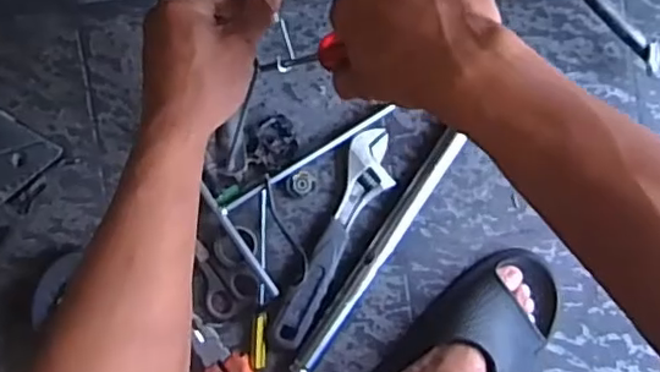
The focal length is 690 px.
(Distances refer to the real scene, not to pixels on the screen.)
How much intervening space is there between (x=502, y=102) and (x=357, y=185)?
378 millimetres

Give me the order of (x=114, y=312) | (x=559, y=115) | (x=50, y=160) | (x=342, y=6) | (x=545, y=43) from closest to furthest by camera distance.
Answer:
1. (x=559, y=115)
2. (x=114, y=312)
3. (x=342, y=6)
4. (x=50, y=160)
5. (x=545, y=43)

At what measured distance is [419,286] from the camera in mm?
743

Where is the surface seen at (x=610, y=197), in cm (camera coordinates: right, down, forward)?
(12.8, 0.5, 31.6)

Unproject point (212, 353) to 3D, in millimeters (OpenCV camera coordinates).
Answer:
(-118, 166, 687)

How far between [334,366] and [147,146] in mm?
383

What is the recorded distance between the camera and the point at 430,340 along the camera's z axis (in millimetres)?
743

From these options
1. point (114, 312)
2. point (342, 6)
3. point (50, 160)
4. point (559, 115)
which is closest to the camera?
point (559, 115)

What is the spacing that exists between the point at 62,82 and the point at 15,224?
5.76 inches

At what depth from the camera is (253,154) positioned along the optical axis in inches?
27.66

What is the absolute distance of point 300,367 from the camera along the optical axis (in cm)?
69.7

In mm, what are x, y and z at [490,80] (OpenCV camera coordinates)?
(82, -54, 353)

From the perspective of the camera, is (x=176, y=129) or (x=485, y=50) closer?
(x=485, y=50)

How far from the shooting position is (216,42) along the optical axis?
0.446 meters

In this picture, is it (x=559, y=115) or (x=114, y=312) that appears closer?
(x=559, y=115)

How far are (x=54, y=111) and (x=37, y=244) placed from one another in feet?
0.429

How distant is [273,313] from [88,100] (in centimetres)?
28.2

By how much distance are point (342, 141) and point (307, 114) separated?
4.7 centimetres

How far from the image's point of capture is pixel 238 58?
0.454m

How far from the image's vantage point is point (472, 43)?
0.364 metres

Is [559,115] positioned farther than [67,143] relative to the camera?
No

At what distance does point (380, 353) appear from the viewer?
736 mm

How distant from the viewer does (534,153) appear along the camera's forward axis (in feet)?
1.111
